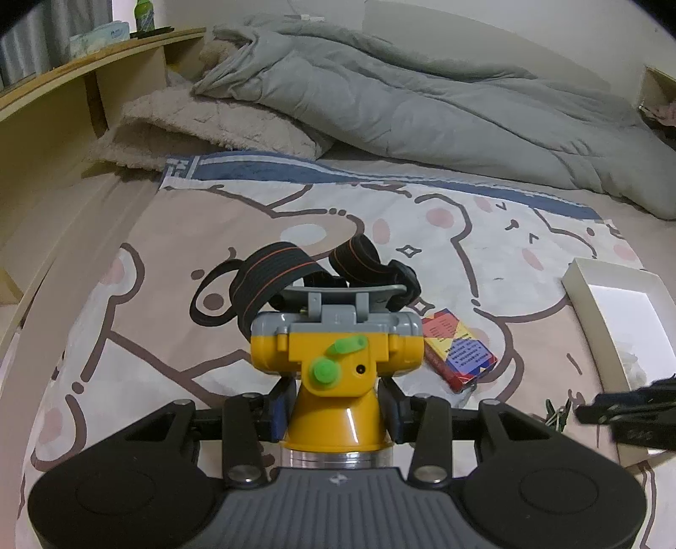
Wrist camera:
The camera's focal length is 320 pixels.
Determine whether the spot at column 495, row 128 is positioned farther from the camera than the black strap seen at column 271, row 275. yes
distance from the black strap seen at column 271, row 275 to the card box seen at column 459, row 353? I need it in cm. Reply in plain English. That's roughly 24.9 cm.
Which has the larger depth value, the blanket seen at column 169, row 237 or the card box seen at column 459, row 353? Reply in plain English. Probably the blanket.
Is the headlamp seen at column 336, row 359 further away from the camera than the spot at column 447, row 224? no
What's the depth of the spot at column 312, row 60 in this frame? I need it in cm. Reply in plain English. It's roughly 54.8 cm from the lens.
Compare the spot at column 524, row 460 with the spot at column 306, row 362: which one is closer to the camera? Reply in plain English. The spot at column 524, row 460 is the nearer one.
